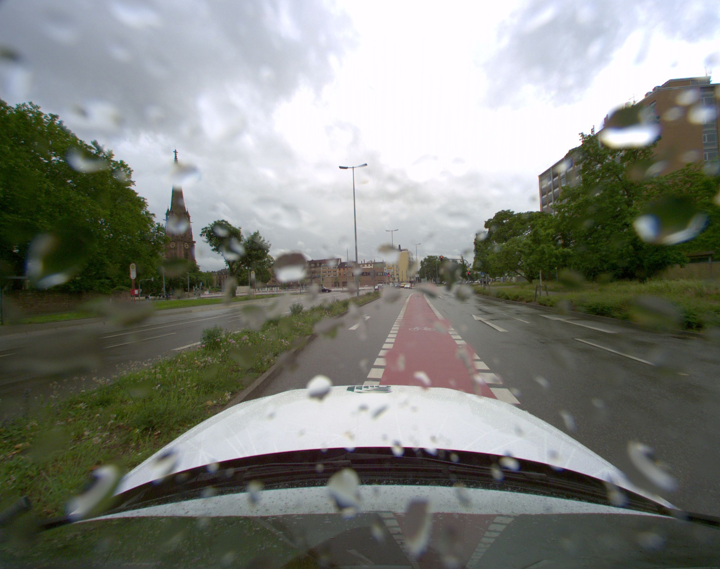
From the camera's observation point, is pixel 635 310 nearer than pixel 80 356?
No

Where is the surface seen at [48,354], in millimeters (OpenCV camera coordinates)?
(-8832, 1970, 7838)

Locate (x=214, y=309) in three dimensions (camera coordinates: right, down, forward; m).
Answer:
(-12.61, 2.17, 23.62)

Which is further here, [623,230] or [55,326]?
[623,230]

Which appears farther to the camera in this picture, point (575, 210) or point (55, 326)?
point (575, 210)

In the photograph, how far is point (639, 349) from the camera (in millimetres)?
5890

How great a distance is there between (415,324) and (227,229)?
33.6 metres

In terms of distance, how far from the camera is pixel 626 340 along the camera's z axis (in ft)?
21.8

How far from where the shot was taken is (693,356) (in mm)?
5184

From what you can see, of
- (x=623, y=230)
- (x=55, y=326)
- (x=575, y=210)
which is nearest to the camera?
(x=55, y=326)

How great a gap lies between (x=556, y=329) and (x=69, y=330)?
2160 cm

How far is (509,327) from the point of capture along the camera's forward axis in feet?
29.9

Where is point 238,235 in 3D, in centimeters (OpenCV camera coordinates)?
(-1700, -671, 3802)

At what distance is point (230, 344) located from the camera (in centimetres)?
605

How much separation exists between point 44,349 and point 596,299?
21.1 m

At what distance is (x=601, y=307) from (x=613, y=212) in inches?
737

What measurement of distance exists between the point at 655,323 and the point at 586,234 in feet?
65.5

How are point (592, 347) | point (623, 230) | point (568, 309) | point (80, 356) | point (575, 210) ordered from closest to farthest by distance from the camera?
point (592, 347) < point (80, 356) < point (568, 309) < point (575, 210) < point (623, 230)

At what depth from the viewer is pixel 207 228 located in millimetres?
36788

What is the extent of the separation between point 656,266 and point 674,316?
33105mm

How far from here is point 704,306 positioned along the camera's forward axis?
756 cm

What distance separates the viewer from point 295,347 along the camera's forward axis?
6248mm

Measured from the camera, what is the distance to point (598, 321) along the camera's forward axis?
10.9 meters
